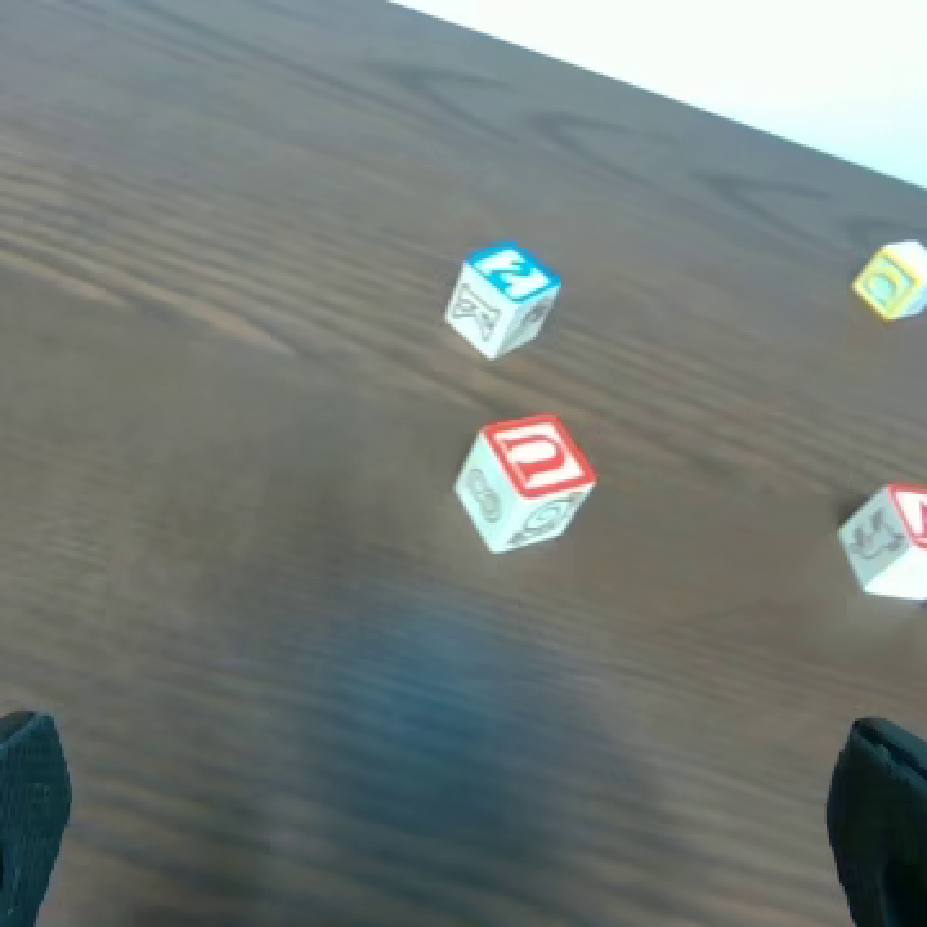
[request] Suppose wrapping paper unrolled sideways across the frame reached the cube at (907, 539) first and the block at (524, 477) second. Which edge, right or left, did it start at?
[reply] Right
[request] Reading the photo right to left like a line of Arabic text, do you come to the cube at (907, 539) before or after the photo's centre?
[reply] Before
